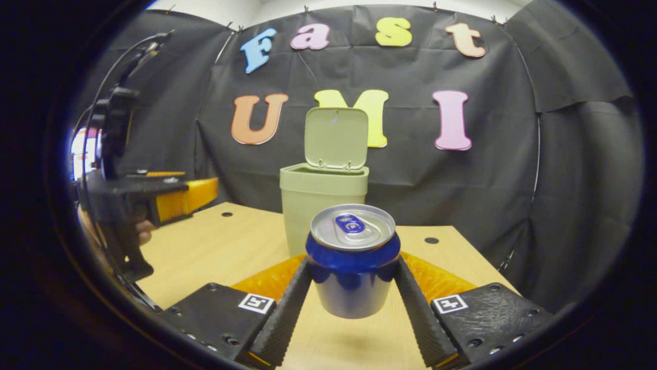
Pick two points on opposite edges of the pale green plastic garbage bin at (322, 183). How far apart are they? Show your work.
Physical size: about 19.6 cm
Opposite edges: (279, 181), (367, 181)
Apparent size = 367 - 279 = 88 px
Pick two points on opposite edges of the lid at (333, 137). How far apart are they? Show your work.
Physical size: about 19.3 cm
Opposite edges: (304, 137), (367, 138)
Apparent size = sqrt((367 - 304)^2 + (138 - 137)^2) = 63 px
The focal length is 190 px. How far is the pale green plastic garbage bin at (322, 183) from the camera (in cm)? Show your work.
Distance = focal length * physical size / apparent size = 190 * 19.6 / 88 = 42.3 cm
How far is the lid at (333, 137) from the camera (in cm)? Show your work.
Distance = focal length * physical size / apparent size = 190 * 19.3 / 63 = 58.2 cm
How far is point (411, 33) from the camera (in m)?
0.742
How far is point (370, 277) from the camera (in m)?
0.097
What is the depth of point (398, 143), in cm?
81.3
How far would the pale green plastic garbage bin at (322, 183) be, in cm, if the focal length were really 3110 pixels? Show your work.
Distance = focal length * physical size / apparent size = 3110 * 19.6 / 88 = 692.7 cm
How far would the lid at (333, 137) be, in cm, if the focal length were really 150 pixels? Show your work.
Distance = focal length * physical size / apparent size = 150 * 19.3 / 63 = 46.0 cm
